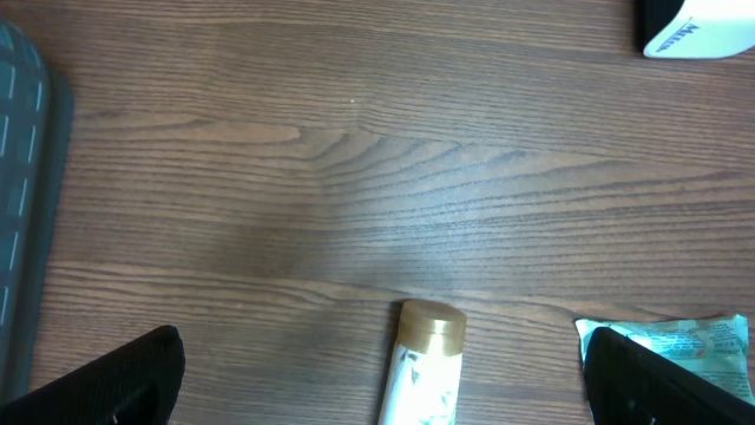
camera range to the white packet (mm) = 312
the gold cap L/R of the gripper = right
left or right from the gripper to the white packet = right
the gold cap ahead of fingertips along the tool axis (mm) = 130
